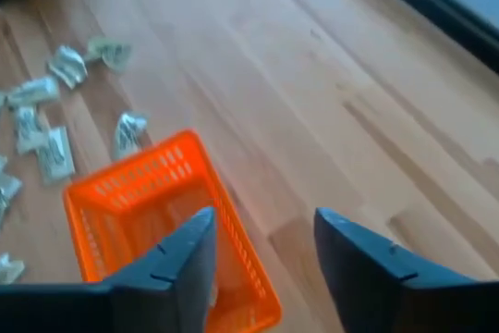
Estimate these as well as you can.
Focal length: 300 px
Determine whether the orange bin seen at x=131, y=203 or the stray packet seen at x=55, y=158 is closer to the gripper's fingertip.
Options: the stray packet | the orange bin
the orange bin
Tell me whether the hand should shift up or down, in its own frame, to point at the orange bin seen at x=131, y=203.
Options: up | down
down
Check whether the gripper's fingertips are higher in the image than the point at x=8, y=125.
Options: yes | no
no
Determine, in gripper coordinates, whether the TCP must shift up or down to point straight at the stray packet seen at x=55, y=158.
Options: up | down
down
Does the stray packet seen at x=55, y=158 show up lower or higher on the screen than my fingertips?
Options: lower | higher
higher
